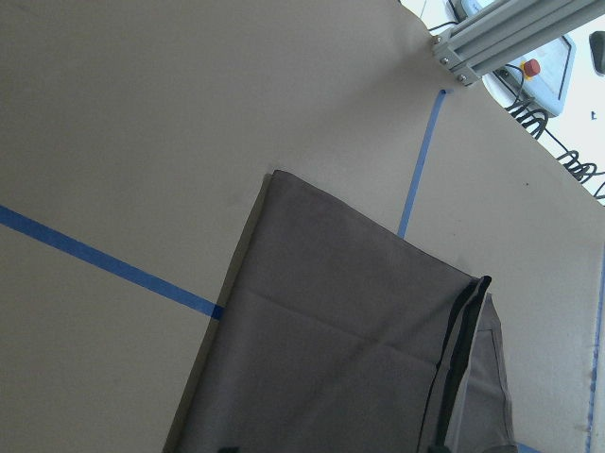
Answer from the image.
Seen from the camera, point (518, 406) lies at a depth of fifty-one centimetres.
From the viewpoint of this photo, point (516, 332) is fifty-three centimetres away.
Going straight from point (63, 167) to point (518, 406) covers fifty-three centimetres.
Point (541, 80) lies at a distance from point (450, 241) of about forty-nine centimetres.
